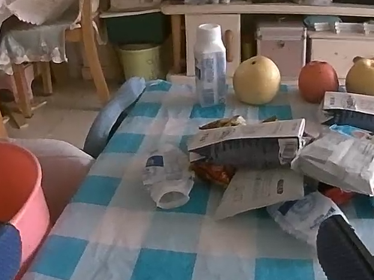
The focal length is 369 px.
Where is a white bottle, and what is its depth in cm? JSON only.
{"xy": [209, 63], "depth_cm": 58.5}
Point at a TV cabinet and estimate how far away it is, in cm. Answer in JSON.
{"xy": [323, 34], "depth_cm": 146.3}
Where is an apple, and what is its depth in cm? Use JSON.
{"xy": [318, 81], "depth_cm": 57.4}
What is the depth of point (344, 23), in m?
1.481
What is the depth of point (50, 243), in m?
0.357
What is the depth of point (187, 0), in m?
1.501
